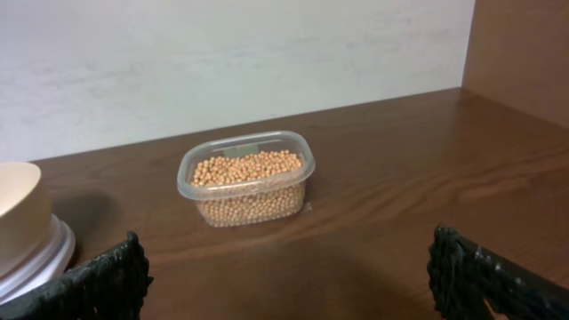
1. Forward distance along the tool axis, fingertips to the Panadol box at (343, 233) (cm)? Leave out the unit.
Not in this picture.
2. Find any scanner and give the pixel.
Scanner not visible.
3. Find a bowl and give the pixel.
(18, 213)
